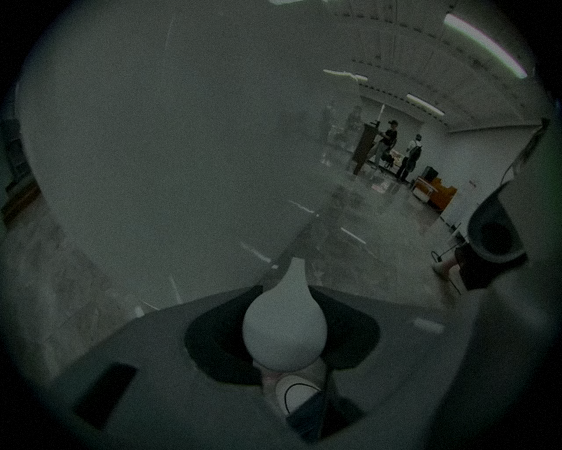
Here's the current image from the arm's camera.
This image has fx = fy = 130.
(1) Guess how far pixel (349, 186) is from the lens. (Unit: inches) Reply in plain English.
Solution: Roughly 52.0 inches from the viewpoint.
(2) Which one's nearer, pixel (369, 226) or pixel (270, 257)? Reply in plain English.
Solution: Pixel (270, 257) is closer.
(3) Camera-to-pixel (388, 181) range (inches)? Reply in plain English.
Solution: Around 98.2 inches.
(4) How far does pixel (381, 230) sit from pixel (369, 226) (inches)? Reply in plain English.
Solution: Straight line: 4.3 inches.
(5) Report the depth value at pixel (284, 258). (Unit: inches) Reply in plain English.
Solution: I'd estimate 18.9 inches.
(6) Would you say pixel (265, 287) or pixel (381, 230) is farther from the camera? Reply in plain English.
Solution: Pixel (381, 230) sits farther back.
